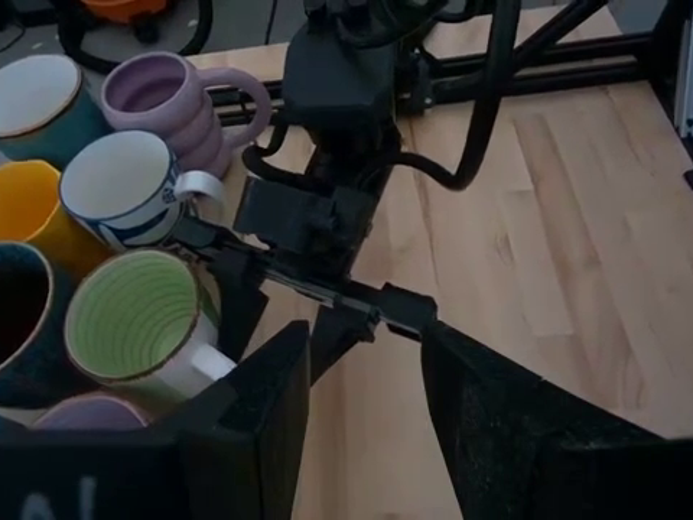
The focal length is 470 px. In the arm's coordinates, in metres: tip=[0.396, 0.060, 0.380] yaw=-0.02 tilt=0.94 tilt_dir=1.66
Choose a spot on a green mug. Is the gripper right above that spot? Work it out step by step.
Green mug: at (165, 373)
Where the gripper would land: (407, 515)
Offset right in the image ≈ -0.123 m
Offset up in the image ≈ 0.048 m
Image right, in the arm's axes = (cos(yaw), sin(yaw)) = (cos(-0.02), sin(-0.02)) = (1.000, -0.020)
Image up, in the arm's axes = (-sin(yaw), cos(yaw)) = (0.020, 1.000)
Move = offset right × image right + offset up × image up = -0.123 × (1.000, -0.020) + 0.048 × (0.020, 1.000) = (-0.122, 0.050) m
New position = tip + move = (0.396, 0.060) + (-0.122, 0.050) = (0.274, 0.110) m
Distance to move = √((-0.122)² + 0.050²) = 0.132 m
Lined up (within 0.02 m)? 0.132 ≥ 0.02, so no
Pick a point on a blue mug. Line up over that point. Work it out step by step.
Blue mug: at (33, 120)
Where the gripper would land: (407, 515)
Offset right in the image ≈ -0.254 m
Offset up in the image ≈ 0.240 m
Image right, in the arm's axes = (cos(yaw), sin(yaw)) = (cos(-0.02), sin(-0.02)) = (1.000, -0.020)
Image up, in the arm's axes = (-sin(yaw), cos(yaw)) = (0.020, 1.000)
Move = offset right × image right + offset up × image up = -0.254 × (1.000, -0.020) + 0.240 × (0.020, 1.000) = (-0.249, 0.245) m
New position = tip + move = (0.396, 0.060) + (-0.249, 0.245) = (0.147, 0.305) m
Distance to move = √((-0.249)² + 0.245²) = 0.349 m
Lined up before moving (within 0.02 m)? 0.349 ≥ 0.02, so no
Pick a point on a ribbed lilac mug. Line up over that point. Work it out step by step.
Ribbed lilac mug: at (140, 94)
Where the gripper would land: (407, 515)
Offset right in the image ≈ -0.198 m
Offset up in the image ≈ 0.301 m
Image right, in the arm's axes = (cos(yaw), sin(yaw)) = (cos(-0.02), sin(-0.02)) = (1.000, -0.020)
Image up, in the arm's axes = (-sin(yaw), cos(yaw)) = (0.020, 1.000)
Move = offset right × image right + offset up × image up = -0.198 × (1.000, -0.020) + 0.301 × (0.020, 1.000) = (-0.192, 0.305) m
New position = tip + move = (0.396, 0.060) + (-0.192, 0.305) = (0.204, 0.365) m
Distance to move = √((-0.192)² + 0.305²) = 0.360 m
Lined up before moving (within 0.02 m)? 0.360 ≥ 0.02, so no
